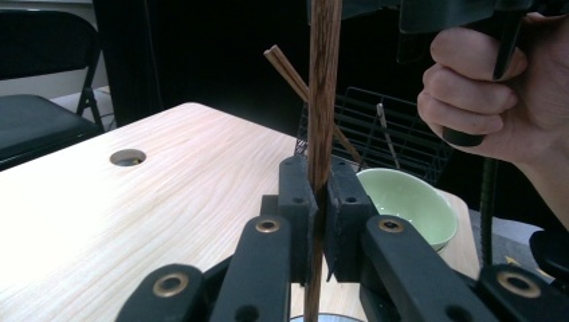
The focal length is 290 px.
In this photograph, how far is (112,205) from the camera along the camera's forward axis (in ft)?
1.17

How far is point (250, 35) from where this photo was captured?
3.804 feet

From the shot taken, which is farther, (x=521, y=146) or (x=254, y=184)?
(x=254, y=184)

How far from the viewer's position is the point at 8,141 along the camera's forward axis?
0.78 meters

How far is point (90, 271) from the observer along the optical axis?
27.9 cm

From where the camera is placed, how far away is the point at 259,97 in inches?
49.91

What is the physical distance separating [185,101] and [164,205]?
4.016 ft

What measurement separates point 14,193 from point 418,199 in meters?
0.49

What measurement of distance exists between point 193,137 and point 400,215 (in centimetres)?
36.9

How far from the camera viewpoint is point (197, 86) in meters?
1.41

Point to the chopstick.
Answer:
[324, 94]

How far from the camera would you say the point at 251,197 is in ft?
1.36

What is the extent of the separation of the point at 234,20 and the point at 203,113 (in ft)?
2.34

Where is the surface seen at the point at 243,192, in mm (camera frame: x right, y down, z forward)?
(-60, 46, 422)

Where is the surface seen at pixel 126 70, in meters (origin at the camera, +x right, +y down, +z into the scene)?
(-0.745, -0.425, 1.360)

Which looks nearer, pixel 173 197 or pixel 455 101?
pixel 455 101

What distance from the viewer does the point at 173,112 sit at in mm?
602

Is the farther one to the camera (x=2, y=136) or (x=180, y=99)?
(x=180, y=99)
